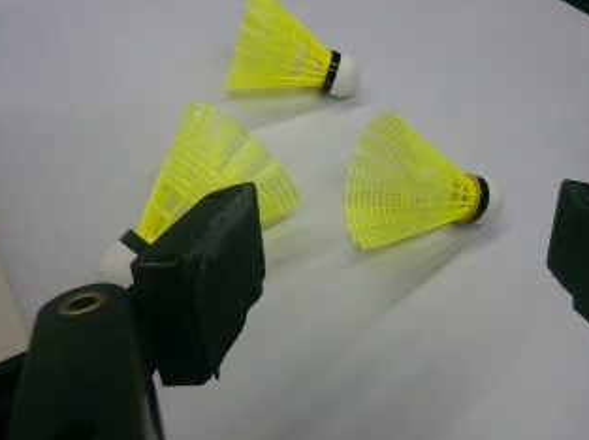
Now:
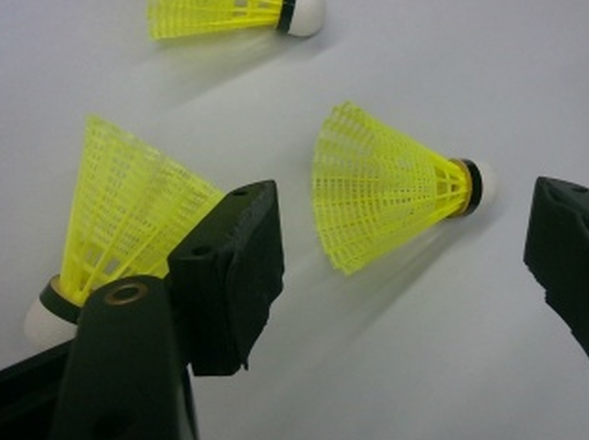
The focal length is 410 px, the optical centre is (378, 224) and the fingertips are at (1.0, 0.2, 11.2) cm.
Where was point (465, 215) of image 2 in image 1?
[474, 225]
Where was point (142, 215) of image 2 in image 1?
[220, 167]
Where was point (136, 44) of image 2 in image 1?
[212, 94]
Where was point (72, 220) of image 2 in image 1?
[161, 175]
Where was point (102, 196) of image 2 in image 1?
[192, 152]
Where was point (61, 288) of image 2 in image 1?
[139, 232]
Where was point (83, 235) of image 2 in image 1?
[168, 186]
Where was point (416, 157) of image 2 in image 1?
[439, 166]
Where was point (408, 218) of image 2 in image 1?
[422, 215]
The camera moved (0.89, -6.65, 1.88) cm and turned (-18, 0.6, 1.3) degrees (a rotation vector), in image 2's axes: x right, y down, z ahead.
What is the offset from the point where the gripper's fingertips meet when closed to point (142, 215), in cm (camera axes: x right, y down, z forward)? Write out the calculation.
Match in image 1: (220, 167)
Lens distortion: small
Without the rotation = (220, 167) rotated by (18, -0.6, -1.3) degrees = (196, 28)
Shift in y = 28 - 215 = -187 px
Pixels from centre = 28 - 224 = -196 px
Depth = (focal length × move down - pixels from centre × move ahead) / shift = (410 × (-6.65) - (-196) × 1.88) / (-187) = (-2726.5 - (-368.48)) / (-187) = -2358.02 / (-187) = 12.6 cm
Right of the camera = (x - centre x) × depth / focal length = (142 - 378) × 12.6 / 410 = -7.3 cm
Down from the camera = (y - centre y) × depth / focal length = (215 - 224) × 12.6 / 410 = -0.3 cm
Offset = (right, down, depth) - fingertips = (-7.3, -0.3, 12.6) - (1.0, 0.2, 11.2) = (-8.3, -0.5, 1.4) cm
Would the fingertips close on that exact spot? no
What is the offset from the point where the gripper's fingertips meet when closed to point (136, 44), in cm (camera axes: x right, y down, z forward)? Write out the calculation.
Match in image 1: (212, 94)
Lens distortion: small
Without the rotation = (212, 94) rotated by (18, -0.6, -1.3) degrees = (173, -66)
Shift in y = -66 - 44 = -110 px
Pixels from centre = -66 - 224 = -290 px
Depth = (focal length × move down - pixels from centre × move ahead) / shift = (410 × (-6.65) - (-290) × 1.88) / (-110) = (-2726.5 - (-545.2)) / (-110) = -2181.3 / (-110) = 19.8 cm
Right of the camera ≈ -11.8 cm
Down from the camera ≈ -8.8 cm
Offset = (right, down, depth) - fingertips = (-11.8, -8.8, 19.8) - (1.0, 0.2, 11.2) = (-12.8, -9.0, 8.6) cm
Would the fingertips close on that exact spot? no
